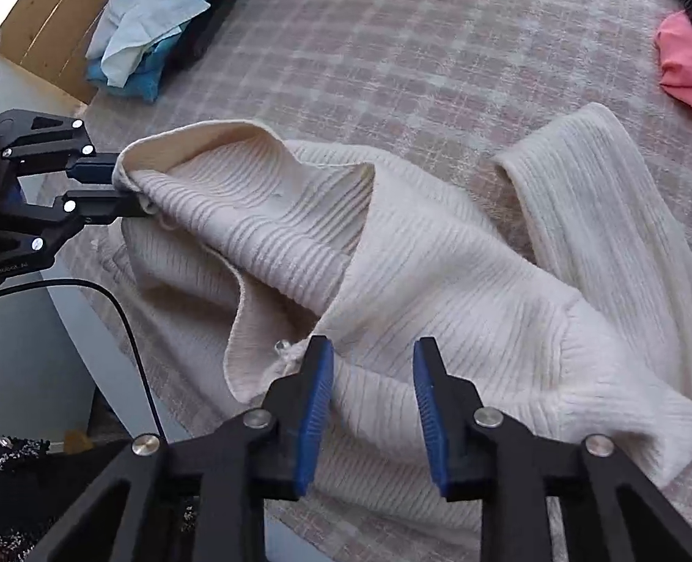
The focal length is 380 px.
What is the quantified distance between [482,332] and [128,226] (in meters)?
0.201

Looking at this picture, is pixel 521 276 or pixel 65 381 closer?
pixel 521 276

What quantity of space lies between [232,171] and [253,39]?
262mm

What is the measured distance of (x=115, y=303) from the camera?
1.197ft

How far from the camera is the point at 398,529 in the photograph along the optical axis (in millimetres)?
206

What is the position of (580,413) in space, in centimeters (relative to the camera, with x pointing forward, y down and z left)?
(11.4, 5.1, -8.6)

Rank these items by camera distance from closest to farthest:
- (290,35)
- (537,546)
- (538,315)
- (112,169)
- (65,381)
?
1. (537,546)
2. (538,315)
3. (112,169)
4. (290,35)
5. (65,381)

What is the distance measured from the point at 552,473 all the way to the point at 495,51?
27.2 cm

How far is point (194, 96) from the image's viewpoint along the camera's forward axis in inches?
14.28

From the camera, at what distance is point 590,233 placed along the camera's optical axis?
178 millimetres

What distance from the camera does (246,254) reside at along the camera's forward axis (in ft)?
0.506

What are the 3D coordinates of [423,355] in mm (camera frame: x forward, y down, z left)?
(109, 23, -23)

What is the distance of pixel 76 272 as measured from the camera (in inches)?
16.77

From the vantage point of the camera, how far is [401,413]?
5.37 inches

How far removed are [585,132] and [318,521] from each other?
308mm

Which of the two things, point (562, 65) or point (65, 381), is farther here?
point (65, 381)

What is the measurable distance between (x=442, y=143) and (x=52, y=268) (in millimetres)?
598

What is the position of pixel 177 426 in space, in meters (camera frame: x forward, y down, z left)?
(0.298, 0.133, 0.153)

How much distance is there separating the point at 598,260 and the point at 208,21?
18.71 inches

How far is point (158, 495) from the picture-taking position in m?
0.060

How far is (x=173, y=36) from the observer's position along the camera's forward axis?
0.334 meters

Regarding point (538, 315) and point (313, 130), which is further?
point (313, 130)

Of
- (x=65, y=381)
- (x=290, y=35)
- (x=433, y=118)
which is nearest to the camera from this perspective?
(x=433, y=118)
